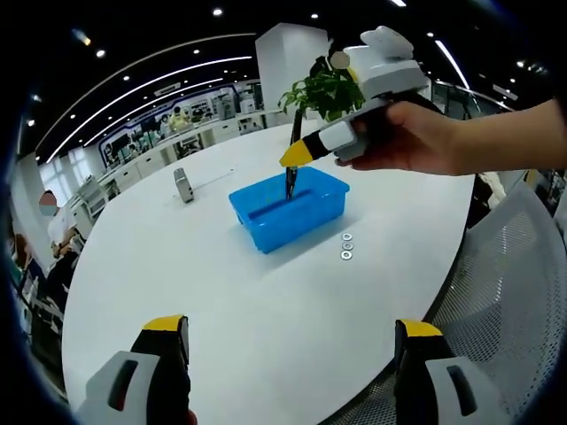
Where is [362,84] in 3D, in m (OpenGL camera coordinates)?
(0.062, 0.130, -0.122)

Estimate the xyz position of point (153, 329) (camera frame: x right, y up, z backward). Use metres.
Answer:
(-0.073, -0.052, -0.066)

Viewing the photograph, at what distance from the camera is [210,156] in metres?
0.734

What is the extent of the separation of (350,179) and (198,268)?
0.362 meters

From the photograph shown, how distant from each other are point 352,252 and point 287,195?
0.381 feet

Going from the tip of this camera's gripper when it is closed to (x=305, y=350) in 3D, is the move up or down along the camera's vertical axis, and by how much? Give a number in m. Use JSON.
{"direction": "down", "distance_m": 0.062}

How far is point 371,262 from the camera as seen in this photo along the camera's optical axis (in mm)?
229

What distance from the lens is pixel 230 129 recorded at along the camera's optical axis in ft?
7.617

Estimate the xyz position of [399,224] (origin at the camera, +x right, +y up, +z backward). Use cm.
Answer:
(17.5, 0.8, -27.7)

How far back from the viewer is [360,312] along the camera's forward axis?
0.593 feet

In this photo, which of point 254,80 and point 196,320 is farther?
point 254,80

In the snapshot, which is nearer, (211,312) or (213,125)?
(211,312)

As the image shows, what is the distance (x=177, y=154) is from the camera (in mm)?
3912

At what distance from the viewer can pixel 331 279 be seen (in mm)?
219

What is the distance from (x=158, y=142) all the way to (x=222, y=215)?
5225mm

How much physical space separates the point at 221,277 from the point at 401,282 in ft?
0.779

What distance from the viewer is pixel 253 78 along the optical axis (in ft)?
14.024

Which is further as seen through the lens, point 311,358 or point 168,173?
point 168,173

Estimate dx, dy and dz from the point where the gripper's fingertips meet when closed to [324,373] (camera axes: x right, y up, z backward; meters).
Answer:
(0.025, -0.077, -0.020)

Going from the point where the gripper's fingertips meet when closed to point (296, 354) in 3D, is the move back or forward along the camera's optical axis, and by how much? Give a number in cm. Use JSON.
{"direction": "forward", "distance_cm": 3.9}

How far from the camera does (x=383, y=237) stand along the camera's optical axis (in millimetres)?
260

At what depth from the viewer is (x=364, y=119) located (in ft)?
0.432

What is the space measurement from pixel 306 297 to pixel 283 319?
0.122 ft

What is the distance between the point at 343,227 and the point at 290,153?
151 millimetres

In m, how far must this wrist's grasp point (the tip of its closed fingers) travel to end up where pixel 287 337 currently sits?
0.077

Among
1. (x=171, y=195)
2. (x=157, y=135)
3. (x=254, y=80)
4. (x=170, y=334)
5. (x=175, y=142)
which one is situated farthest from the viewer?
(x=254, y=80)

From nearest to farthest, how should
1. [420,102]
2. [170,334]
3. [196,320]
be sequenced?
1. [170,334]
2. [420,102]
3. [196,320]
